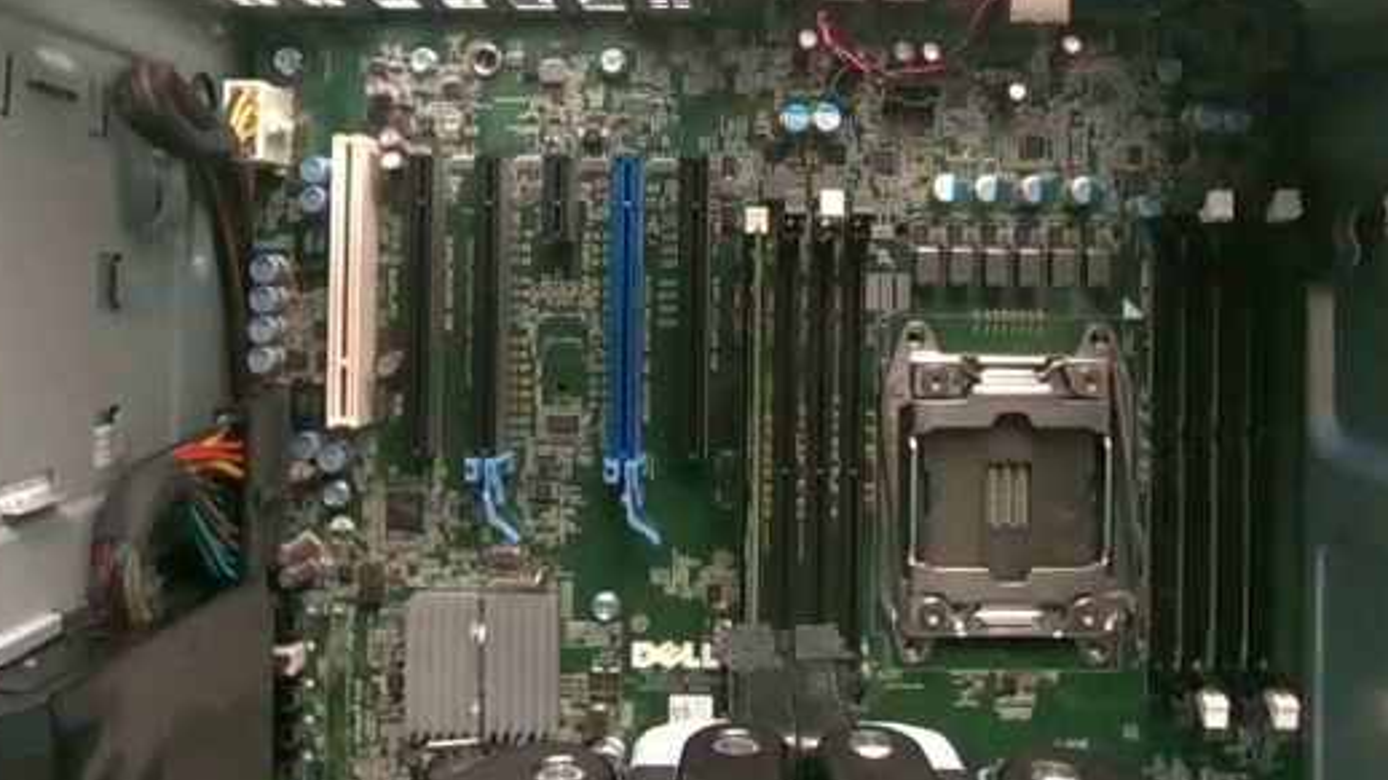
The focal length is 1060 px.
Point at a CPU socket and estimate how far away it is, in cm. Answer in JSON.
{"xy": [1003, 497], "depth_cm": 32.0}
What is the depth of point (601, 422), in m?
0.323
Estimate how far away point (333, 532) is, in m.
0.322
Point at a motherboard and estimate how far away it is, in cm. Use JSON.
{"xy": [673, 336], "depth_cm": 32.3}
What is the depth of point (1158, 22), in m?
0.326
